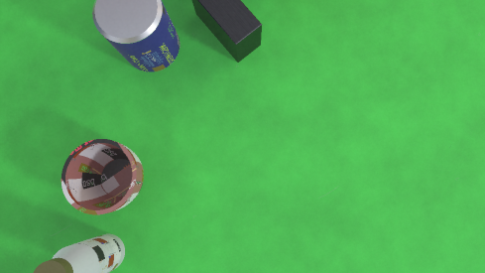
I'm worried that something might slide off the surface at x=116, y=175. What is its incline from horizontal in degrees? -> 0 degrees
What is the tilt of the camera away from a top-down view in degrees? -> 8 degrees
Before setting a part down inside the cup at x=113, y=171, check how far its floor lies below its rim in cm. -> 6.5 cm
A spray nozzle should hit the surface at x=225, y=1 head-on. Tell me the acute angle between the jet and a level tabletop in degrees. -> 90 degrees
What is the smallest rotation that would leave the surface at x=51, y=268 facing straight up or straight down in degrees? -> 0 degrees
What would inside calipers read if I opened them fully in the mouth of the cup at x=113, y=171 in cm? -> 7.1 cm
